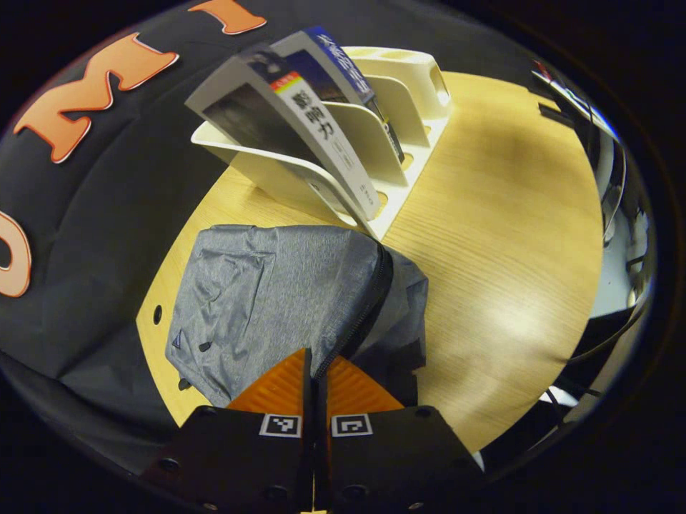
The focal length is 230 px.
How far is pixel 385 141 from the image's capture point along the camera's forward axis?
206mm

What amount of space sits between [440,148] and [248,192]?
378mm

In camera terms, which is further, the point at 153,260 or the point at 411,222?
the point at 153,260

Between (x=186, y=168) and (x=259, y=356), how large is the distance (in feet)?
1.808

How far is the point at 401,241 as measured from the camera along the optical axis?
0.258 m

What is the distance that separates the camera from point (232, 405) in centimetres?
6.9

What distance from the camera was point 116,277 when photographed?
1.301 feet

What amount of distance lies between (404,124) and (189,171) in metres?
0.531

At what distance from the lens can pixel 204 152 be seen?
471 millimetres

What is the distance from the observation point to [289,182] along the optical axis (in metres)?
0.218

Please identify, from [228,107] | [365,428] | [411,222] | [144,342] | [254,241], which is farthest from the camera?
[144,342]

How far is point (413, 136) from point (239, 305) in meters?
0.371

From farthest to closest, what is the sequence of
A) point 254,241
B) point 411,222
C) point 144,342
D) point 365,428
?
point 144,342
point 254,241
point 411,222
point 365,428

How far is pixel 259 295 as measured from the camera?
0.278m

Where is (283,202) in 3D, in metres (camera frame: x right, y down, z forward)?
(-0.095, -0.102, 0.353)

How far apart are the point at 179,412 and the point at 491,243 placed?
24.74 inches

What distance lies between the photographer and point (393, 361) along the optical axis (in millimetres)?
182

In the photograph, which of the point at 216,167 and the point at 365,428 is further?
the point at 216,167

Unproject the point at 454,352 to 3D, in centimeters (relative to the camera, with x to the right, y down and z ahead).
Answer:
(11.4, 10.4, 19.0)

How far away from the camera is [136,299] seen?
47.9 cm

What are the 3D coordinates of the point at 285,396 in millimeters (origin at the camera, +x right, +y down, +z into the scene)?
(-23, 71, 82)

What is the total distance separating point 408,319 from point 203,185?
0.626m

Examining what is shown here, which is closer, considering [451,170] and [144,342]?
[451,170]
